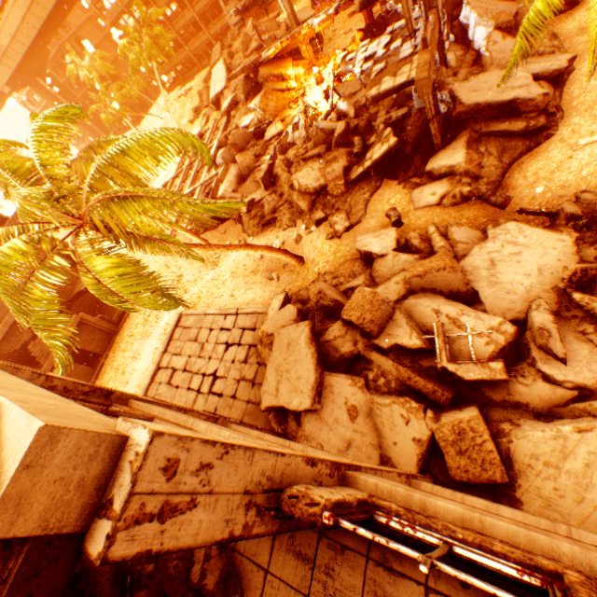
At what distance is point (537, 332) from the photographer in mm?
7242

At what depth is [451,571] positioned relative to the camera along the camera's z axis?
1698 millimetres

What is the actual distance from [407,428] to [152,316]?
19744mm

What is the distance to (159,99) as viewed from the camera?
2576 inches

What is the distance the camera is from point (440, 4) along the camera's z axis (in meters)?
13.3

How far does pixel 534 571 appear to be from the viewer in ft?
6.66

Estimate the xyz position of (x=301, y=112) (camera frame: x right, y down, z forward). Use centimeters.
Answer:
(23, -1322, 2120)

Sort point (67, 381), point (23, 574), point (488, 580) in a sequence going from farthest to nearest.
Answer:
point (67, 381) → point (488, 580) → point (23, 574)

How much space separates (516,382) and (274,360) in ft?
22.5

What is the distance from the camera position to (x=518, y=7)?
13.8 meters

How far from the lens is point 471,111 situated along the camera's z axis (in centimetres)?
1178

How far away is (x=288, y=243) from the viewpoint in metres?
16.1

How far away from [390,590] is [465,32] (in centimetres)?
2277

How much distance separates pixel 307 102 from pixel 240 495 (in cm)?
2355

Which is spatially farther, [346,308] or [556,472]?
[346,308]

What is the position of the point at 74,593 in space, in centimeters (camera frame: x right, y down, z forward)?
(-281, 370, 374)

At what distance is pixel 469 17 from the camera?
49.2 ft

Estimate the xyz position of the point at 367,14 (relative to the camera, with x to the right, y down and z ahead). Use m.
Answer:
(4.72, -19.55, 20.55)

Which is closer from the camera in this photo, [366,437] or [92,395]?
[92,395]

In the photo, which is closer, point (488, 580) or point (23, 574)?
point (23, 574)

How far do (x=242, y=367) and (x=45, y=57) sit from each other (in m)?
67.7

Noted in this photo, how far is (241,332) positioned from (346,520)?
527 inches

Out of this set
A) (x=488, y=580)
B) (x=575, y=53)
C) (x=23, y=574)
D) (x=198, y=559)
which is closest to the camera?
(x=23, y=574)
